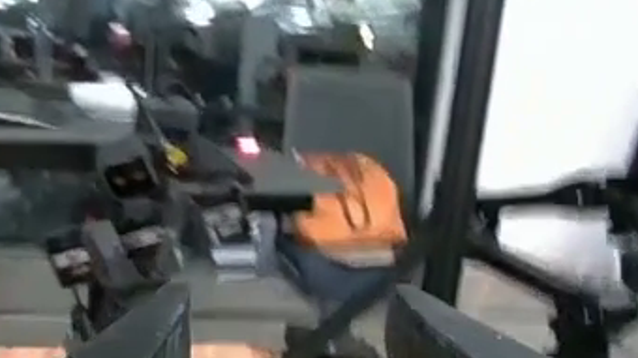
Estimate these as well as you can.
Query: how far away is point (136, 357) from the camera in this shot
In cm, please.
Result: around 7.0 cm
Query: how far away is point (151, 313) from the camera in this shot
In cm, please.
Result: around 8.4 cm
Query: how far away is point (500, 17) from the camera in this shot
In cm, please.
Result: around 69.2 cm
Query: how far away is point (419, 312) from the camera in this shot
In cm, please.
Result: around 9.1 cm
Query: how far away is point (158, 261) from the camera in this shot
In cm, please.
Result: around 49.8 cm
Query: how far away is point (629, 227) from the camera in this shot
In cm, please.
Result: around 95.2 cm
